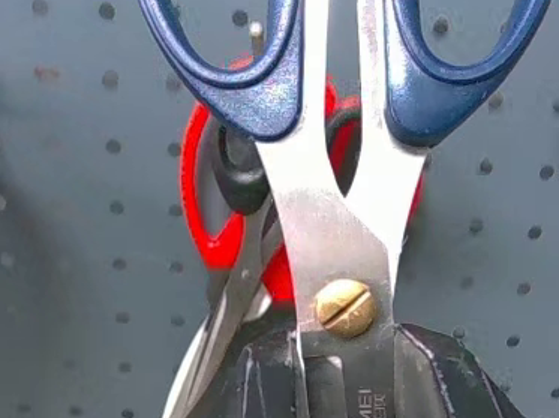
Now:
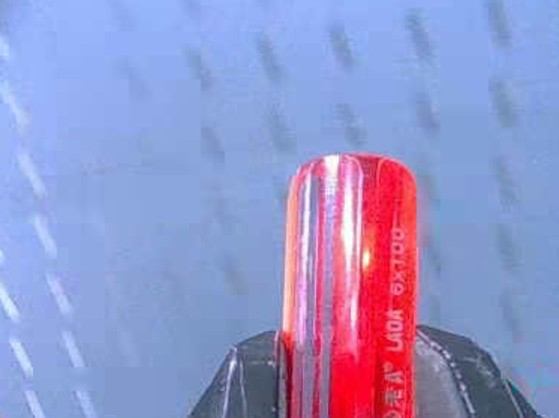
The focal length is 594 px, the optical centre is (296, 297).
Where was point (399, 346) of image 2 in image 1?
moved
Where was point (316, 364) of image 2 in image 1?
moved
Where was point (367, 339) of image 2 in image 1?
moved
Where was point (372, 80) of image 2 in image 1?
out of view
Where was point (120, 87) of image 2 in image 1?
out of view
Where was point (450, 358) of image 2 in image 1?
on the gripper
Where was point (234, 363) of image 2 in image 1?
on the gripper
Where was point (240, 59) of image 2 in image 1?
out of view
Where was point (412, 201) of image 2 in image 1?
moved
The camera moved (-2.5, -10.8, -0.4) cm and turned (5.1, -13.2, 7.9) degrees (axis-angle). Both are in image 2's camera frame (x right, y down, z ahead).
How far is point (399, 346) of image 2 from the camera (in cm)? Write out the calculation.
Same point in image 1: it moved, so can't triangulate
Estimated depth ~ 9.3 cm
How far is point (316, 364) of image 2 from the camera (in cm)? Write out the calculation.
Same point in image 1: it moved, so can't triangulate
Estimated depth ~ 9.4 cm
